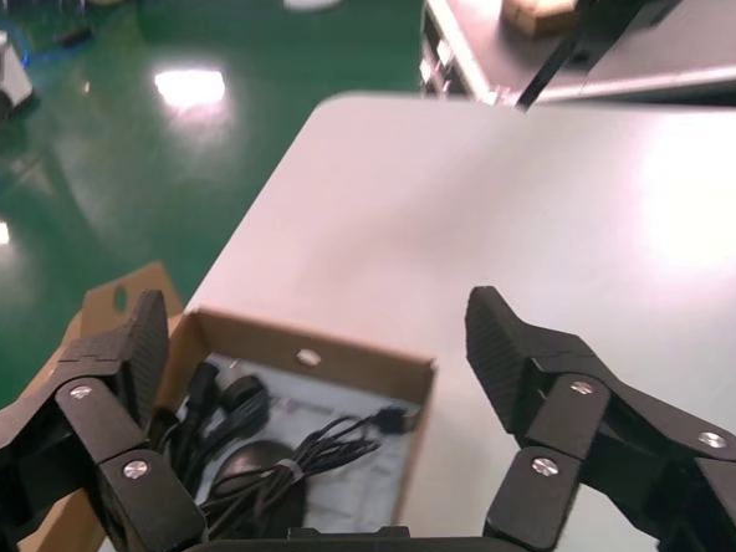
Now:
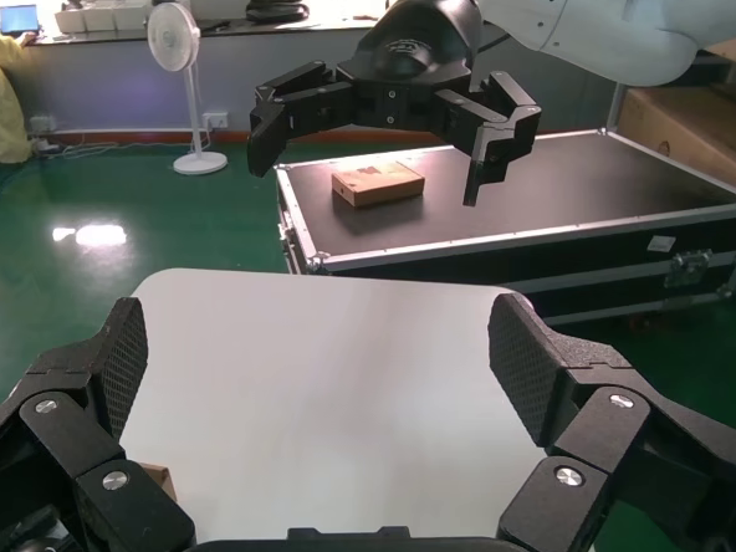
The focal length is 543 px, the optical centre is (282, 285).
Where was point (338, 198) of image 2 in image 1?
[509, 25]
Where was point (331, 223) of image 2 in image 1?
[501, 53]
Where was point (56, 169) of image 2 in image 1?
[153, 9]
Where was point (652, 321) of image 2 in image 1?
out of view
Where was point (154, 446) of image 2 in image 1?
[377, 322]
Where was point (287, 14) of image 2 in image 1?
out of view
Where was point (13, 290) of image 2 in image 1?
[122, 140]
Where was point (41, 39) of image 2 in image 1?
out of view
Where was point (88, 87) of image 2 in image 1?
out of view
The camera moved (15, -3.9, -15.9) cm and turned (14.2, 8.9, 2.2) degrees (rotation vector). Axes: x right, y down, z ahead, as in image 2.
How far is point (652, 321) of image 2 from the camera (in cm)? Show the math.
In image 1: out of view, so can't triangulate
Estimated depth: about 203.1 cm
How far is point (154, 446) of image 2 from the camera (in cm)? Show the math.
In image 1: (377, 322)
Lens distortion: small
Corrected for the turn = (377, 322) rotated by (-14.2, -8.9, -2.2) degrees = (298, 459)
Shift in x = 298 - 154 = 144 px
Pixels from centre = 298 - 282 = 16 px
Depth = (focal length * move right - pixels from centre * move ahead) / shift = (543 * 15 - 16 * (-15.9)) / 144 = (8145 - (-254.4)) / 144 = 8399.4 / 144 = 58.3 cm
